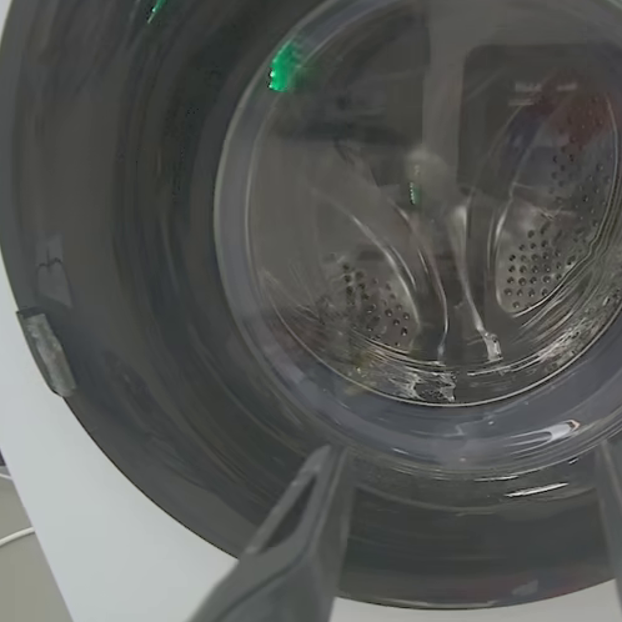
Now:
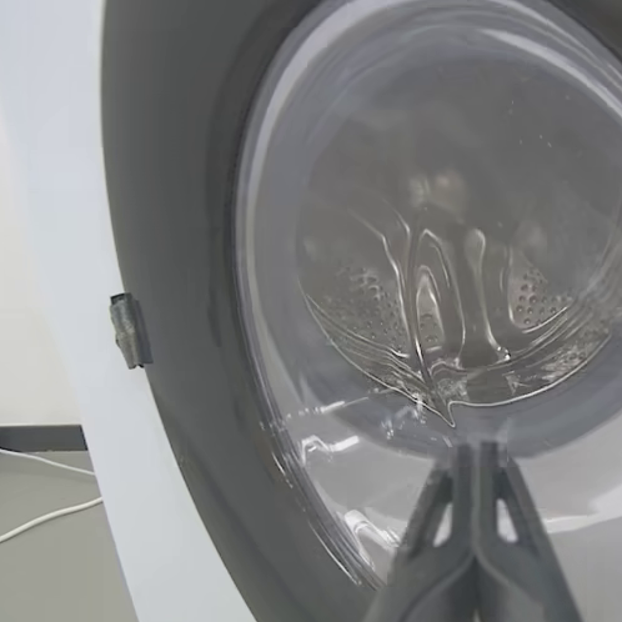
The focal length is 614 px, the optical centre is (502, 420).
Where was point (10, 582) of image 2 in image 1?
out of view
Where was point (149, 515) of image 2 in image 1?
[90, 551]
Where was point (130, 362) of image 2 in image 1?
[42, 382]
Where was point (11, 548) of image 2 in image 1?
out of view
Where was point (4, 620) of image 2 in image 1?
out of view
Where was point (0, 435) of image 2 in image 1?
out of view
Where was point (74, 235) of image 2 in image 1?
out of view
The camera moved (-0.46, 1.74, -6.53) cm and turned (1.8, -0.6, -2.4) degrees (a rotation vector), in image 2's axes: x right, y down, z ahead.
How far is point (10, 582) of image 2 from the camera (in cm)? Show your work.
Same point in image 1: out of view, so can't triangulate
Depth ≈ 80.4 cm
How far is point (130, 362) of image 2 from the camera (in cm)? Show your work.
Same point in image 1: (42, 382)
Lens distortion: too large to triangulate
Depth ≈ 40.7 cm
